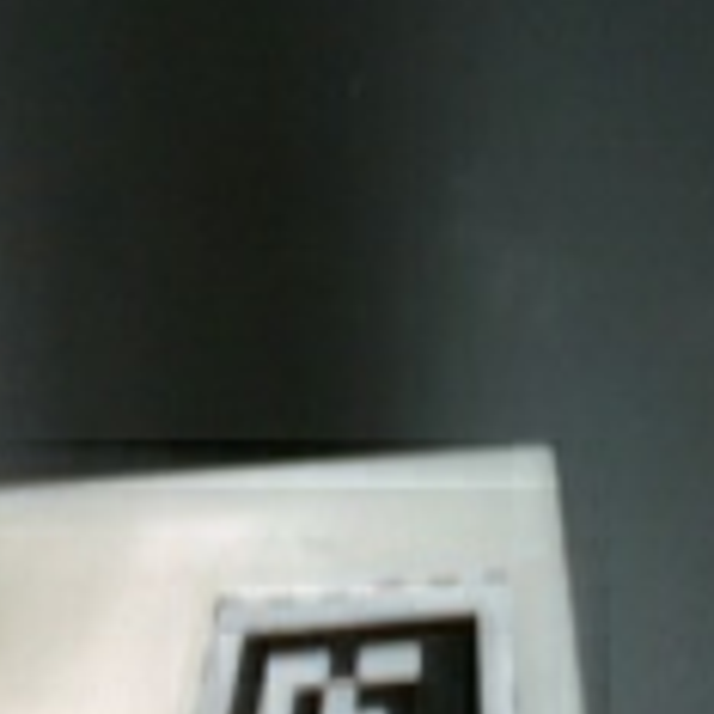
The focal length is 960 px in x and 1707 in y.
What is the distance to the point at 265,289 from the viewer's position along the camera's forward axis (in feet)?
0.532

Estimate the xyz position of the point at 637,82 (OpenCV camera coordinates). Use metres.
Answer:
(0.046, -0.025, 0.154)

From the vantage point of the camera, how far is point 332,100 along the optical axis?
0.514ft

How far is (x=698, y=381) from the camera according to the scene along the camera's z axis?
0.165 metres

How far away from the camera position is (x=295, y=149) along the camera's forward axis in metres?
0.158

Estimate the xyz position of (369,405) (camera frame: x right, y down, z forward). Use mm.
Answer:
(2, 5, 166)

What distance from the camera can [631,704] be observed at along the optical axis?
0.179 metres

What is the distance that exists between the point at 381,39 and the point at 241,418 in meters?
0.043

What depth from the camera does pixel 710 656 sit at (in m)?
0.177

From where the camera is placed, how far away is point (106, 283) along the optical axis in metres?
0.162

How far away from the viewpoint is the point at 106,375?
0.165 metres

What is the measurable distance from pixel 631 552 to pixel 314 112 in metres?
0.072

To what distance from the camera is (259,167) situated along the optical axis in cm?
15.9

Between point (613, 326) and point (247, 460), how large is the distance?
0.211ft

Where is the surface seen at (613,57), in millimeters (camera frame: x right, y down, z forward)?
(41, -27, 153)

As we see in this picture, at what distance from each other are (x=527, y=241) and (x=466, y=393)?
18 millimetres

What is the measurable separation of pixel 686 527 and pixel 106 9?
110mm

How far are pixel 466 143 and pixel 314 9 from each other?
0.088 ft
